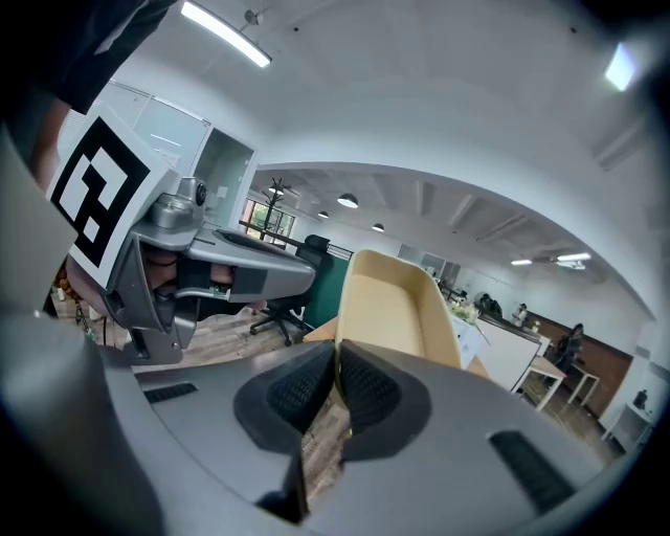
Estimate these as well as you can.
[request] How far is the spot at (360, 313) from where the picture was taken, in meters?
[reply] Around 0.156 meters.
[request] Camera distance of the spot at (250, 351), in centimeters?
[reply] It's roughly 122.6 centimeters from the lens.
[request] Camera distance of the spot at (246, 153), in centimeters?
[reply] 240.1 centimeters, roughly.
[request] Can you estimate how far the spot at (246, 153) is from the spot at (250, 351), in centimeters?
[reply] Looks like 330.5 centimeters.
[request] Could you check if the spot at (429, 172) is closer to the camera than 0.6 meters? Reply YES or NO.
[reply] NO
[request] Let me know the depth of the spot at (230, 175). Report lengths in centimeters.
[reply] It's about 251.6 centimeters away.
